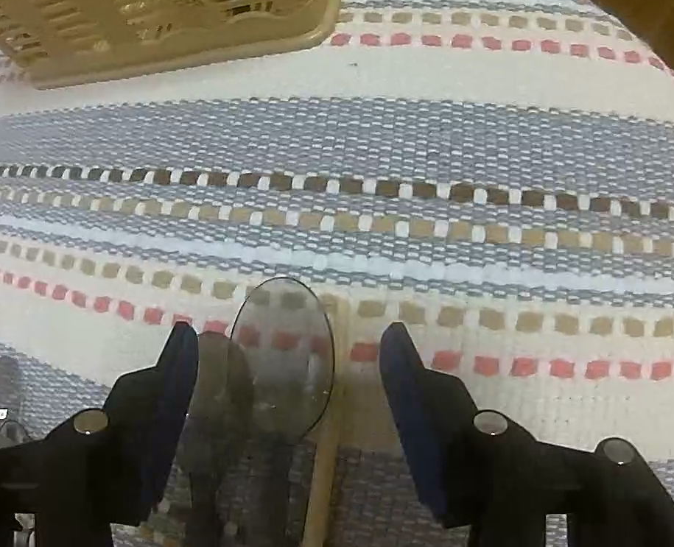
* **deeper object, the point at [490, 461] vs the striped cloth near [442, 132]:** the striped cloth near [442, 132]
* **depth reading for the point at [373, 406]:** 0.136 metres
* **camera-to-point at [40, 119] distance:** 0.198 metres
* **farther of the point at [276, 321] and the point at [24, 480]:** the point at [276, 321]
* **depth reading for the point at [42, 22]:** 0.152 metres
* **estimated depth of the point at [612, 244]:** 0.134 metres
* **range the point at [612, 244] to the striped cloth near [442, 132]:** 0.073 metres
